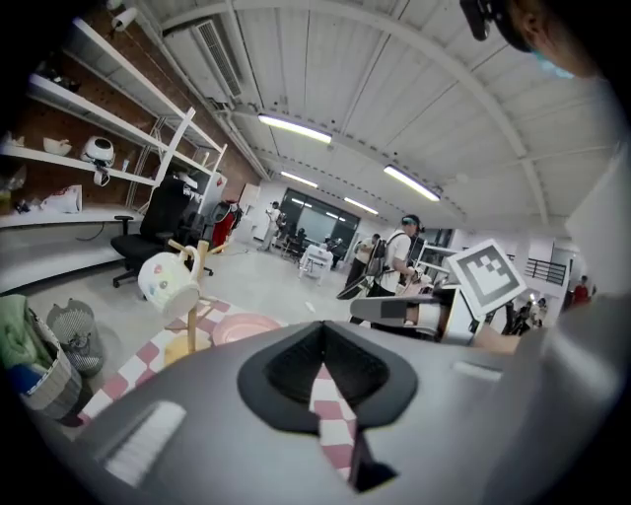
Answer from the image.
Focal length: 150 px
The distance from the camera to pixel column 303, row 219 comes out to 4.72 meters.
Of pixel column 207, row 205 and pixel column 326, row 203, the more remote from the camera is pixel column 326, row 203.
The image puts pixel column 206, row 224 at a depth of 1.82 meters.
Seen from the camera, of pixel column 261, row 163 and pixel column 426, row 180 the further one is pixel column 261, row 163.
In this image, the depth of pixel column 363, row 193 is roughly 4.39 meters.
